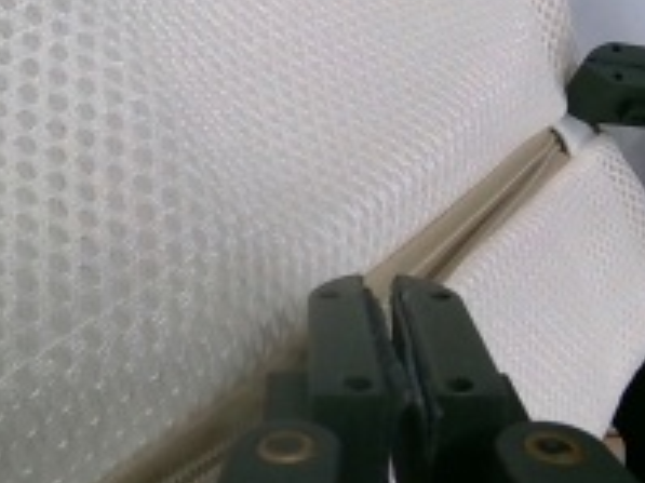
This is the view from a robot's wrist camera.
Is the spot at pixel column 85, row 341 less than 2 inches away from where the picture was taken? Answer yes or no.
No.
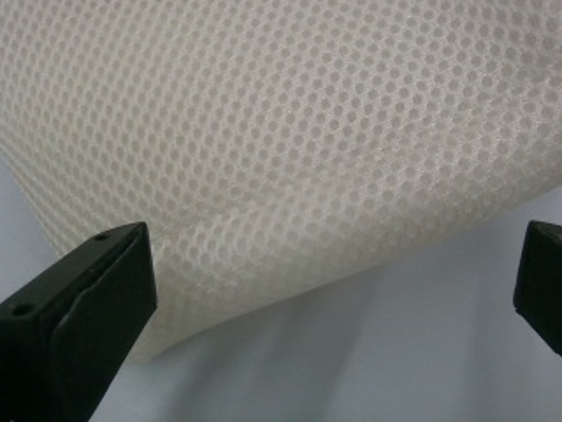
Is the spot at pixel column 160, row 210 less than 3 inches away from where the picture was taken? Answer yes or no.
No.
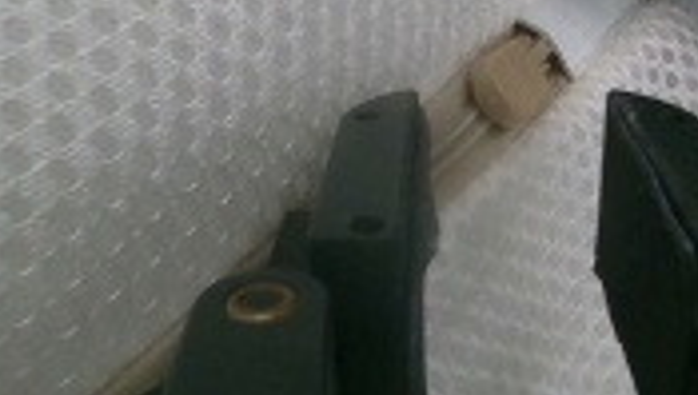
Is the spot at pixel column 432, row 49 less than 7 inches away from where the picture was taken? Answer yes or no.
Yes.
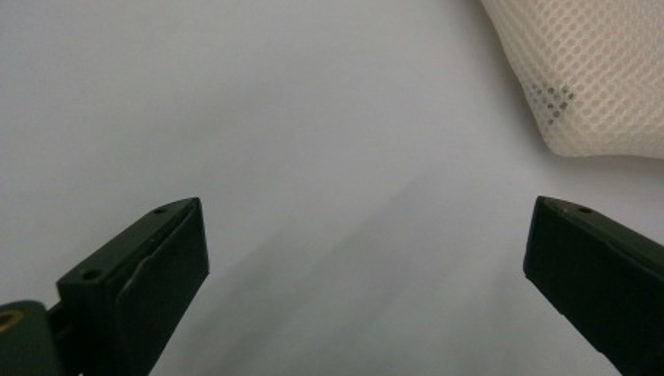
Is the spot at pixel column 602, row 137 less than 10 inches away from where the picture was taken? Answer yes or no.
Yes.
